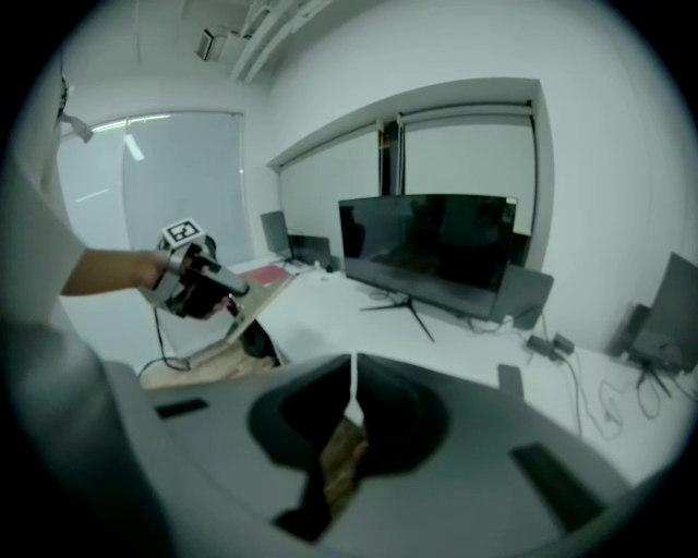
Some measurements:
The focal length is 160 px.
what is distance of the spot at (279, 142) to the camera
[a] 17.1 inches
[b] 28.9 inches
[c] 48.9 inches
[c] 48.9 inches
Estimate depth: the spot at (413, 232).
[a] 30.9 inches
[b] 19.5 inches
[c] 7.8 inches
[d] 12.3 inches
[b] 19.5 inches
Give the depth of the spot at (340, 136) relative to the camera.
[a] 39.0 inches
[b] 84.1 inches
[a] 39.0 inches
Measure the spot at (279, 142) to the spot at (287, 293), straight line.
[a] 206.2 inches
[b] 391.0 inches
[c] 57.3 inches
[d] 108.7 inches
[c] 57.3 inches
